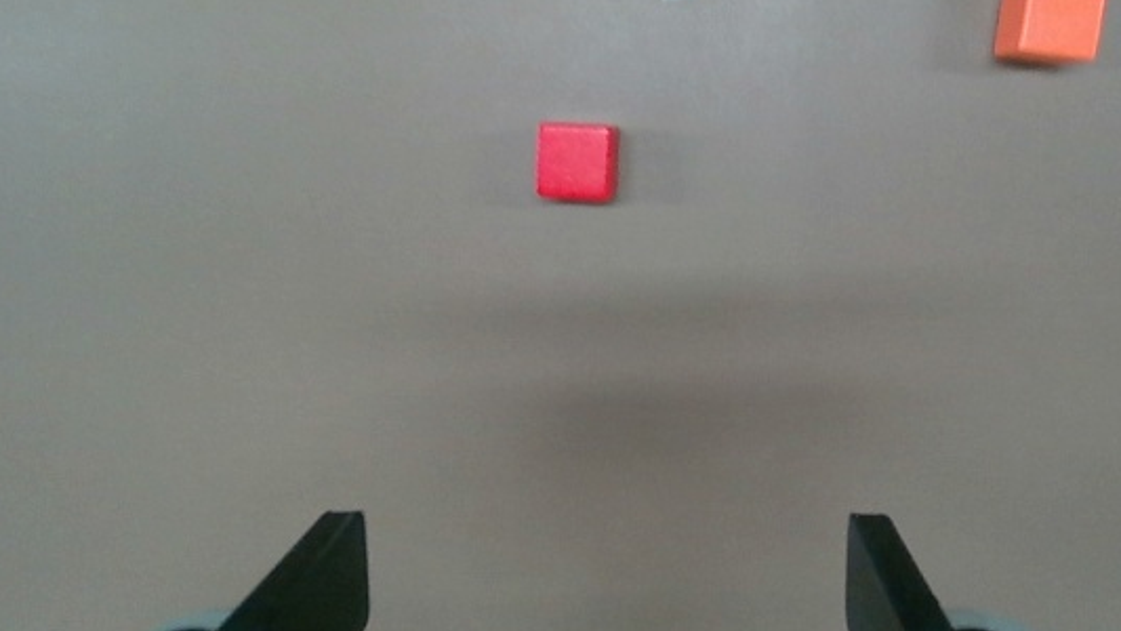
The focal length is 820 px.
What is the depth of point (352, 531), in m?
0.149
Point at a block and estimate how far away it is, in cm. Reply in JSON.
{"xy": [1048, 9], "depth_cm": 50.5}
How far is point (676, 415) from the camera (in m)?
0.603
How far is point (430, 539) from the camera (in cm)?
62.3
